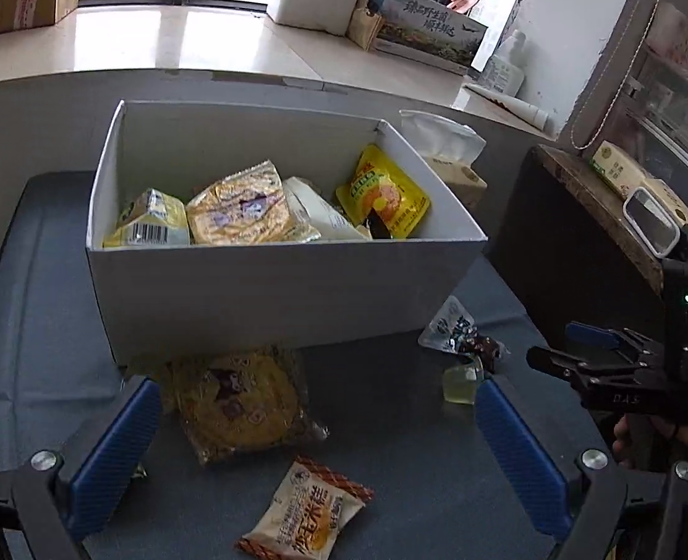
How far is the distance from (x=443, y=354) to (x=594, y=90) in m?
0.68

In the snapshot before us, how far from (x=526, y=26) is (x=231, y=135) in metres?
0.78

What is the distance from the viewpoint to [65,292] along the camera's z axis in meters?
0.27

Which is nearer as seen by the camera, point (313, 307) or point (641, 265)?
point (313, 307)

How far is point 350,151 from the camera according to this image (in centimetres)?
42.2

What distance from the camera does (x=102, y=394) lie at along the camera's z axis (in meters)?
0.23

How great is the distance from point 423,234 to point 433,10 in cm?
63.6

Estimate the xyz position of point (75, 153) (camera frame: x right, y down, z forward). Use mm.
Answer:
(-322, -152, 355)

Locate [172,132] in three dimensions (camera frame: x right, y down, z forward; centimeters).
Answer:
(-16.6, -14.4, 32.3)

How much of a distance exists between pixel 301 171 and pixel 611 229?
52.8cm

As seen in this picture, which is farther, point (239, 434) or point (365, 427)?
point (365, 427)

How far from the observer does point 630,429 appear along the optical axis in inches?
9.07

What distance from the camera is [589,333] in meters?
0.31

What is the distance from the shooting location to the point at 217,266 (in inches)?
8.13

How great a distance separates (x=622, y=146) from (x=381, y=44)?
609 millimetres

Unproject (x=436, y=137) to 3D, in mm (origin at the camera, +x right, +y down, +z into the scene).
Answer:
(118, -179, 447)

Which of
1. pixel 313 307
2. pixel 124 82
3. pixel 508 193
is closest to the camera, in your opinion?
pixel 313 307

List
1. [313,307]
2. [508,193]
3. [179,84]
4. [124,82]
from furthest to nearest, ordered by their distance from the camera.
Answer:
[508,193] > [179,84] > [124,82] > [313,307]

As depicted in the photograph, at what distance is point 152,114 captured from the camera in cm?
30.1

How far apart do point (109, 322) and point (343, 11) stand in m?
0.78

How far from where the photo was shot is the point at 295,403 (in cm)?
26.1

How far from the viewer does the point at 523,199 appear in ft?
2.60
